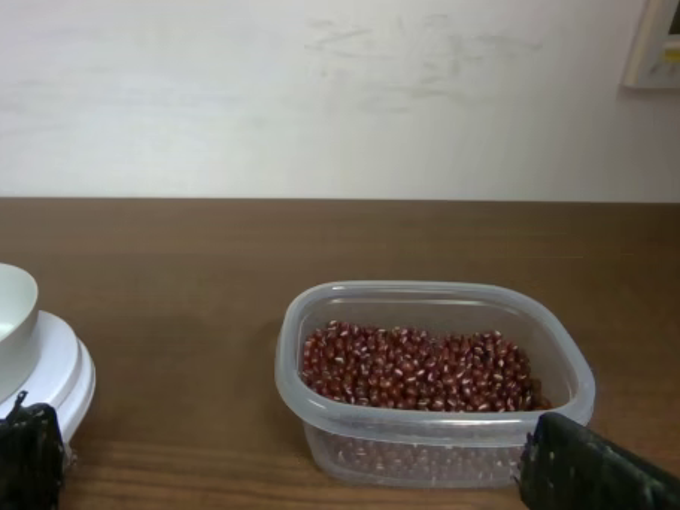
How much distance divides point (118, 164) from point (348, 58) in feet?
1.034

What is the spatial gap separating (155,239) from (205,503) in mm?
331

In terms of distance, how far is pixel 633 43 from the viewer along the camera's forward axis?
1.830 ft

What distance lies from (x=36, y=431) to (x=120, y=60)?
564mm

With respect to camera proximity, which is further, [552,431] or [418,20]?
[418,20]

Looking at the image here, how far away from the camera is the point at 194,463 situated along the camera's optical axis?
0.280 m

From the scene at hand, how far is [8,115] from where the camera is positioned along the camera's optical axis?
56.3 cm

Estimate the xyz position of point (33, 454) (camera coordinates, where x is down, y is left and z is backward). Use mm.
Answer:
(35, 54, -80)

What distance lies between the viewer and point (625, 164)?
62.6 centimetres

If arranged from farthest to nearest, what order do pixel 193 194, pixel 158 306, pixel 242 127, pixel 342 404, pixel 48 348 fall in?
pixel 193 194
pixel 242 127
pixel 158 306
pixel 48 348
pixel 342 404

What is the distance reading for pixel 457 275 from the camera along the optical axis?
0.478m

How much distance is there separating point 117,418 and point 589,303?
15.65 inches

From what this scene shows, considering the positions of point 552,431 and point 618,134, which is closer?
point 552,431

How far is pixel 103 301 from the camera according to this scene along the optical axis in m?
0.417

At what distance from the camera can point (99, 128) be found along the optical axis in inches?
22.66

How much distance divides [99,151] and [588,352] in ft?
1.881

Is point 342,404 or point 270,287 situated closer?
point 342,404

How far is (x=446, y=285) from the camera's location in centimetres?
32.4

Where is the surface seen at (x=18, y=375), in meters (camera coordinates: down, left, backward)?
(0.069, 0.186, -0.263)

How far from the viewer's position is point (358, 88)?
0.568 m

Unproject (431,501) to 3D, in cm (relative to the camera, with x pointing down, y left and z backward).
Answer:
(13.6, -5.0, -26.9)

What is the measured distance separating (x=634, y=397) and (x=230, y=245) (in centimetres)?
37.8

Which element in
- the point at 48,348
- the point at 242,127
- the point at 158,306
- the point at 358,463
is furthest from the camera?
the point at 242,127
